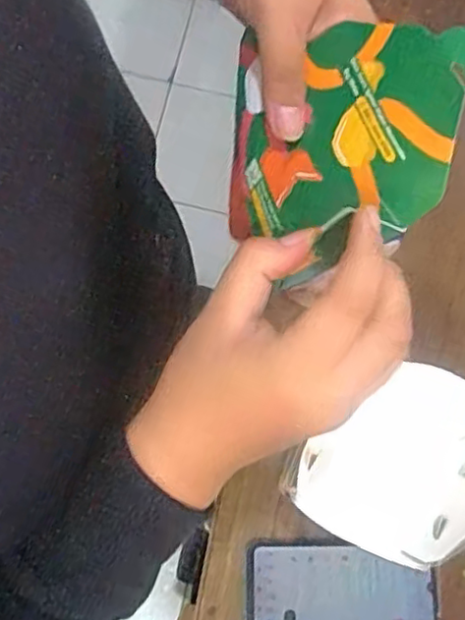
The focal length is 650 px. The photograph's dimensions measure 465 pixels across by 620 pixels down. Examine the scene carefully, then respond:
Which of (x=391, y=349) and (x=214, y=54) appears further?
(x=214, y=54)

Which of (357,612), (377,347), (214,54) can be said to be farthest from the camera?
(214,54)

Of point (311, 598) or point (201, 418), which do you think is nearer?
point (201, 418)

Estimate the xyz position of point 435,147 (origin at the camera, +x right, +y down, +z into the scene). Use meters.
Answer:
(0.081, -0.065, 0.256)

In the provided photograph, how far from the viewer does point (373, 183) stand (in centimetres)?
27.4

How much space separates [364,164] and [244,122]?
7.6 centimetres

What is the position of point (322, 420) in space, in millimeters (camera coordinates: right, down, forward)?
(37, 45, 266)

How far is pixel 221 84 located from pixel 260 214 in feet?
3.954

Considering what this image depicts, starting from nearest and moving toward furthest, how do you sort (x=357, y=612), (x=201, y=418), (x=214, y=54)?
(x=201, y=418)
(x=357, y=612)
(x=214, y=54)

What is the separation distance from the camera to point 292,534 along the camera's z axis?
57.6cm

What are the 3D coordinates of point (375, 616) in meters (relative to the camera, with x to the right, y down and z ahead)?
(0.122, 0.261, 0.557)

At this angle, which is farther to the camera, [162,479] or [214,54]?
[214,54]

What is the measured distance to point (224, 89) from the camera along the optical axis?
56.22 inches

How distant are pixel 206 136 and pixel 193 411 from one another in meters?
1.283

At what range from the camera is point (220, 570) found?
1.873 feet

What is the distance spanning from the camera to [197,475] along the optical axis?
28.2 centimetres

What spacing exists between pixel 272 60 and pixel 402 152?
7.0 cm

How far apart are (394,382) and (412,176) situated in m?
0.186

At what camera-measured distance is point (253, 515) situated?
583 millimetres

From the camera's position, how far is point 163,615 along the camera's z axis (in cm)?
124.4

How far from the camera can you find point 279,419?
0.261 metres

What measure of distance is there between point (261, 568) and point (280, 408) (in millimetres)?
361

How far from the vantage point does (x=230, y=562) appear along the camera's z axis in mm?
572
